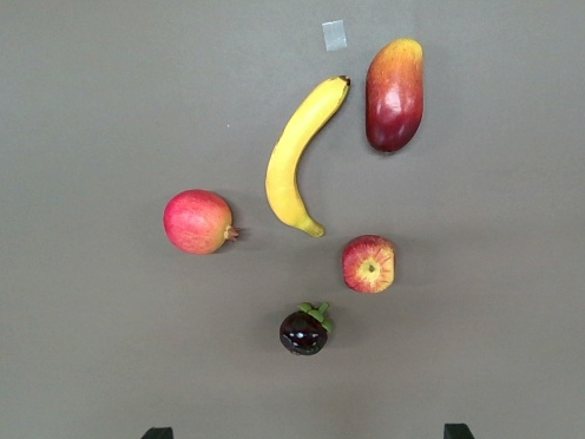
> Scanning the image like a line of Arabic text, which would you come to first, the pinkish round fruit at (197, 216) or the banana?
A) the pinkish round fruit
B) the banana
B
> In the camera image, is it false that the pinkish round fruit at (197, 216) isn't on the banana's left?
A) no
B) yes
B
